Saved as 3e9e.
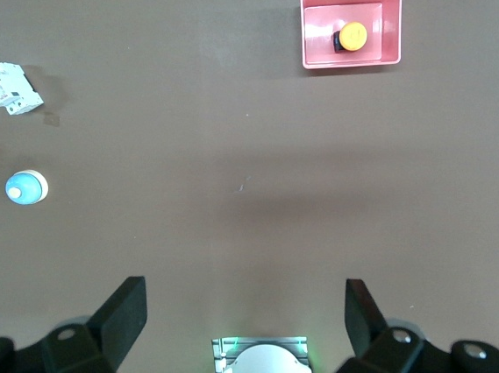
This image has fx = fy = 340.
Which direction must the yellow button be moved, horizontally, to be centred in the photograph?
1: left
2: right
1
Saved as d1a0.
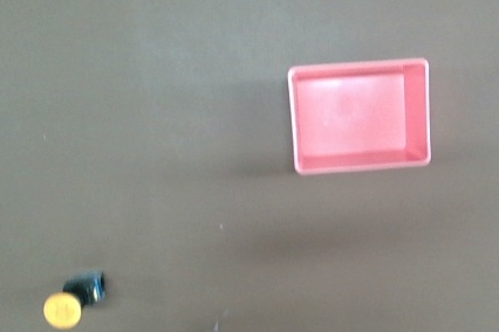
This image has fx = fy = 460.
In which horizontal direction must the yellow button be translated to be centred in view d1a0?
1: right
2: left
1
